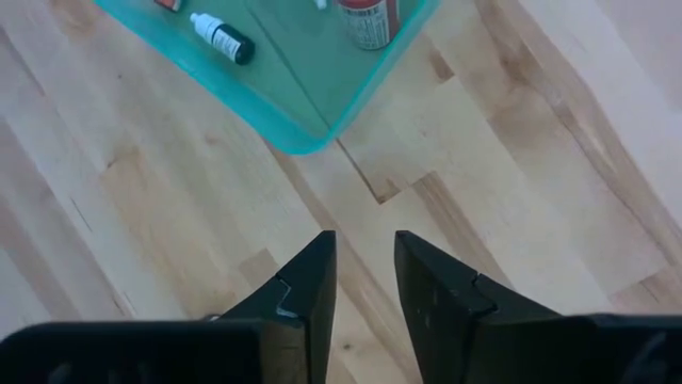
Input: In 3D, how far are the fingertips from the teal tray @ (299, 92) in centimeters?
Output: about 16.3cm
Input: Is the red bottle @ (368, 15) inside 6cm of the manipulator's finger tips?
Output: no
